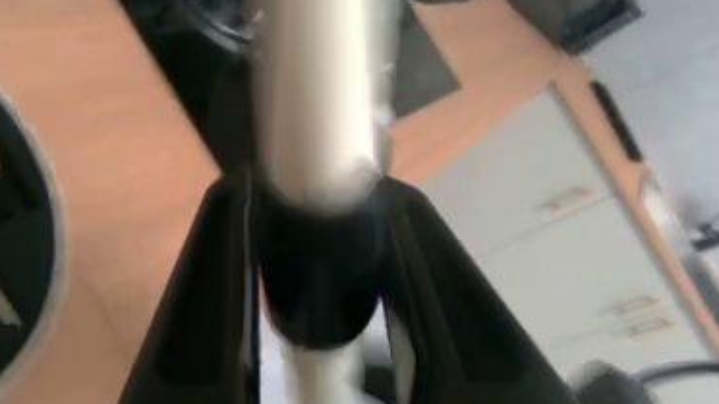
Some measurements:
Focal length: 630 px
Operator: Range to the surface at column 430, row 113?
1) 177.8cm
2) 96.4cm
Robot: 2
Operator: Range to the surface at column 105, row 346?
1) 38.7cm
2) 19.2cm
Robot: 1
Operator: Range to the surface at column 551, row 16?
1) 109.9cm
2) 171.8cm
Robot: 2
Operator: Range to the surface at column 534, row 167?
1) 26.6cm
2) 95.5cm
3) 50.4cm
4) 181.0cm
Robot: 4
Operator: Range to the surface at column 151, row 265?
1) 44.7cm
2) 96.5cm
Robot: 1
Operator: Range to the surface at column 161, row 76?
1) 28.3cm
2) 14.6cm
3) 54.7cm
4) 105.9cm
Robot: 3
